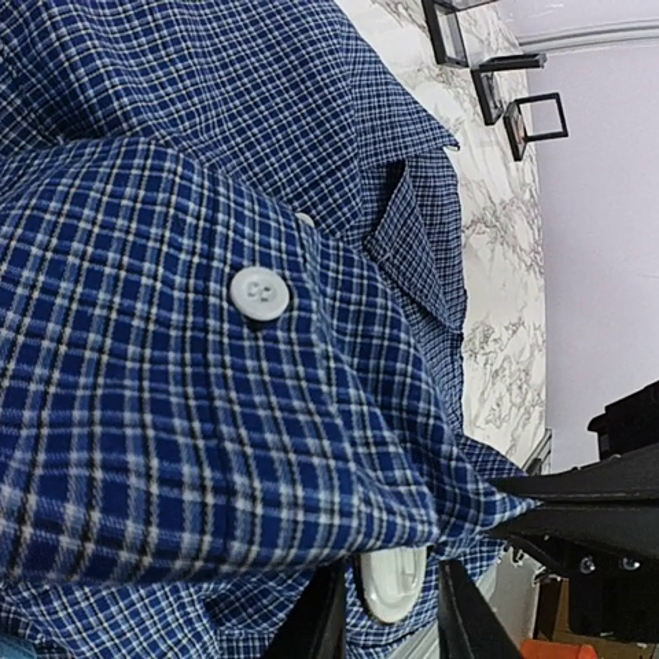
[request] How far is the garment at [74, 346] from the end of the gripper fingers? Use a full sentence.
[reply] The gap between the jaw tips and the garment at [74, 346] is about 80 mm.
